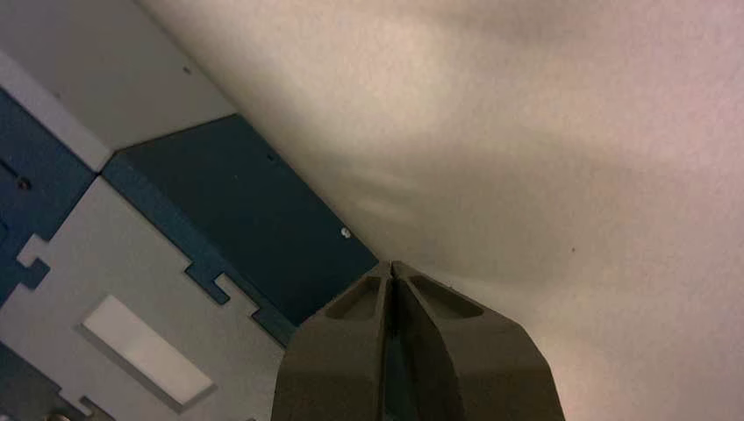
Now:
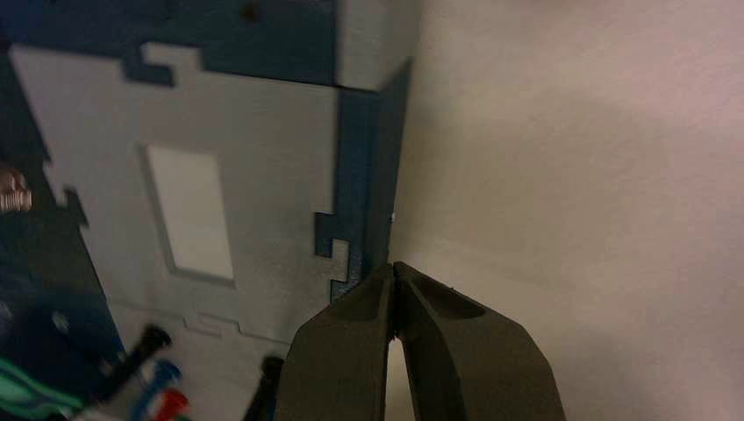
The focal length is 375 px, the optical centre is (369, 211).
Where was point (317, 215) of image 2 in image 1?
moved
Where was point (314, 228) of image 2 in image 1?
moved
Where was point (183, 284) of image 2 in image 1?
out of view
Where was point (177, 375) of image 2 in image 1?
out of view
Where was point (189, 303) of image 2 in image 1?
out of view
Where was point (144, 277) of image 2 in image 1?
out of view
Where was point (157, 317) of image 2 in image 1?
out of view
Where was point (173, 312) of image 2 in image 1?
out of view
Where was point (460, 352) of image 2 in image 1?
on the gripper
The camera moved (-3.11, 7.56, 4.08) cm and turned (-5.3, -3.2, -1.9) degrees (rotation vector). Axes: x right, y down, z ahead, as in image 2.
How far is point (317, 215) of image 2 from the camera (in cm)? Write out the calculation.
In image 1: it moved, so can't triangulate
Depth ≈ 10.8 cm
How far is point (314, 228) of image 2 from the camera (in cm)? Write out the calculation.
In image 1: it moved, so can't triangulate
Depth ≈ 11.1 cm
